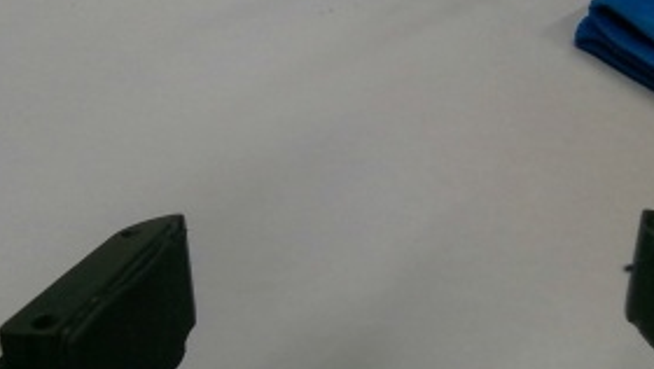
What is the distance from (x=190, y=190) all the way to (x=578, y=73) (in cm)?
19.2

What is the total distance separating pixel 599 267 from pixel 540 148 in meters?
0.06

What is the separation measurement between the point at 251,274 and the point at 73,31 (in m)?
0.17

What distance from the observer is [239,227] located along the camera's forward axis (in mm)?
190

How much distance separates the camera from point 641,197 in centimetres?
19.6

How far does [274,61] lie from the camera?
0.25 m

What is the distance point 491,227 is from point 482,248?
0.01 metres

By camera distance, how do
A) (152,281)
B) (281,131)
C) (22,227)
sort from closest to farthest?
1. (152,281)
2. (22,227)
3. (281,131)

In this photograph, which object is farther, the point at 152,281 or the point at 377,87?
the point at 377,87

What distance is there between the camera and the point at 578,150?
0.21 metres

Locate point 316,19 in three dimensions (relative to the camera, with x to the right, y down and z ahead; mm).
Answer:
(-5, -87, 273)

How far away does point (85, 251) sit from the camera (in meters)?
0.18

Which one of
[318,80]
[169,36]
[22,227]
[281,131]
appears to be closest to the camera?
[22,227]

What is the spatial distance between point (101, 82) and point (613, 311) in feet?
0.76

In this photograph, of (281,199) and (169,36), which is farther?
(169,36)

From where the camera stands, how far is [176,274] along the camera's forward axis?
8.7 centimetres

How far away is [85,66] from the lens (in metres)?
0.25

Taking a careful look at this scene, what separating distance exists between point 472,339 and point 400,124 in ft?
0.33

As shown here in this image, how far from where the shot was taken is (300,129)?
22.1 cm

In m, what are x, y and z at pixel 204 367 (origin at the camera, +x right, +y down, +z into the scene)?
(-0.038, 0.057, 0.157)

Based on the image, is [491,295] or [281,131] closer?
[491,295]

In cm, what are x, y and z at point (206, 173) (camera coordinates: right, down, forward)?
(-4.8, -0.4, 20.6)

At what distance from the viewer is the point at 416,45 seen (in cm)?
25.9
